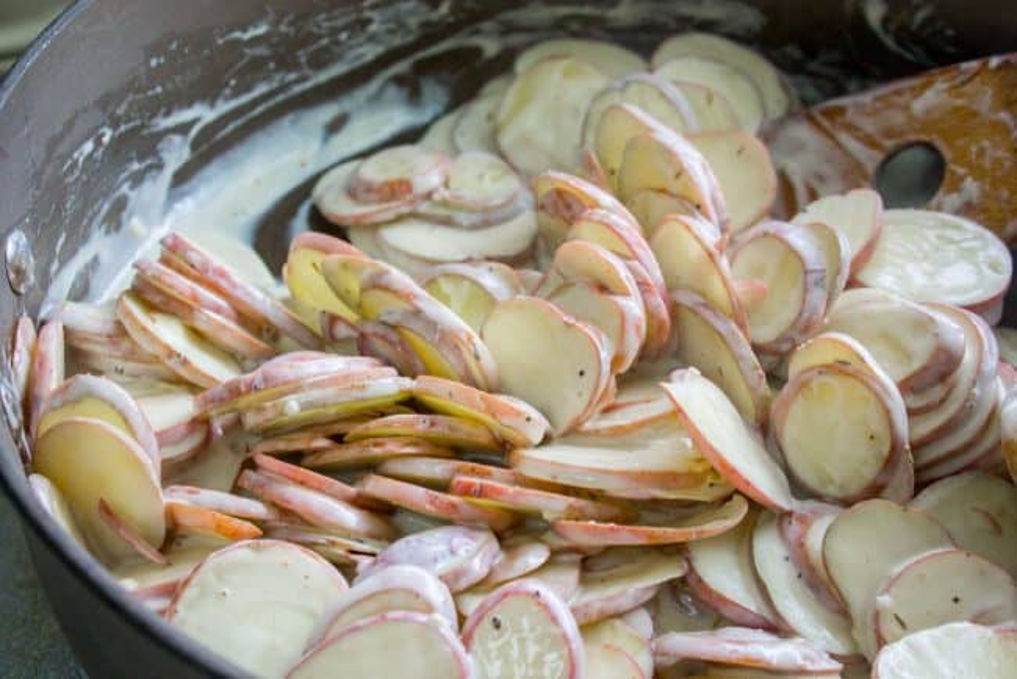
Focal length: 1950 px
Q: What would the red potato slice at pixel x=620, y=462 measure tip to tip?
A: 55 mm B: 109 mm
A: A
